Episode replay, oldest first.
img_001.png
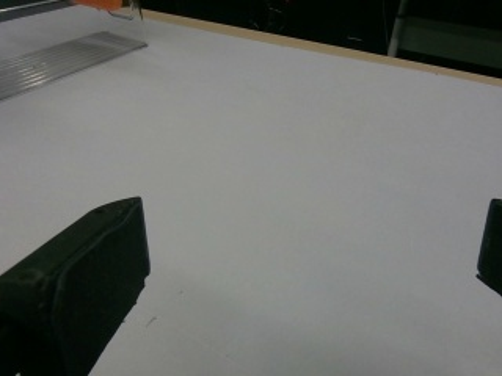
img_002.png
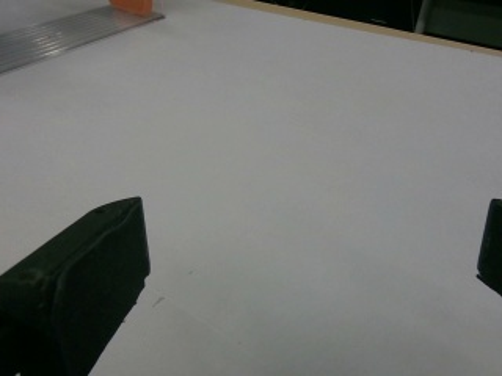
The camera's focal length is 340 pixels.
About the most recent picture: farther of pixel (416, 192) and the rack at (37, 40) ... the rack at (37, 40)
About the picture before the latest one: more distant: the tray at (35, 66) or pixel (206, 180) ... the tray at (35, 66)
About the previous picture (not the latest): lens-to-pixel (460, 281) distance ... 18 centimeters
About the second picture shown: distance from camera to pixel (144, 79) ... 32 centimeters
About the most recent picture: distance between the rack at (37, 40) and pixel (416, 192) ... 41 centimeters
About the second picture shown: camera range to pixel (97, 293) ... 7 centimeters
